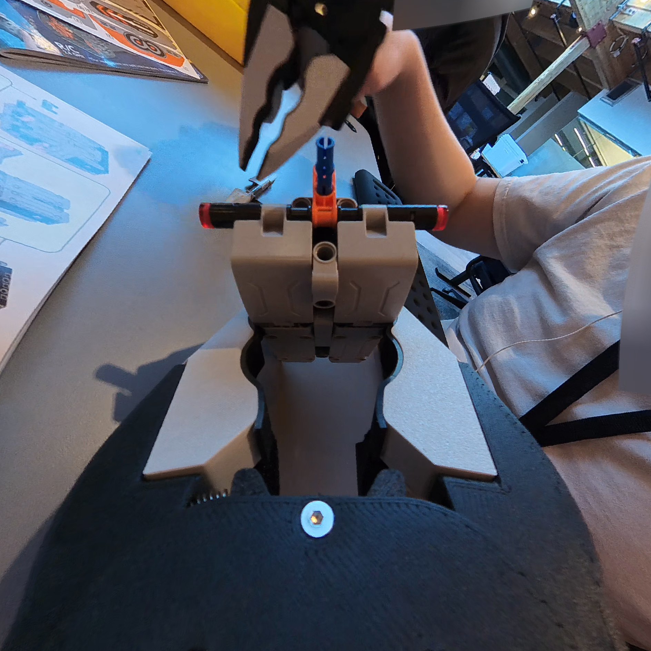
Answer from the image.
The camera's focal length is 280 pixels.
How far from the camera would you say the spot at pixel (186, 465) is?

Maybe 63mm.

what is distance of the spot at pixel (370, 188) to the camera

Its depth is about 403mm.

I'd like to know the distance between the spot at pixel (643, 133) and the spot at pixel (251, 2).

Just about 6977mm.

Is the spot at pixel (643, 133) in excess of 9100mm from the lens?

no

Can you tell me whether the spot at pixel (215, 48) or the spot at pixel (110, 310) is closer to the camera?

The spot at pixel (110, 310) is closer.

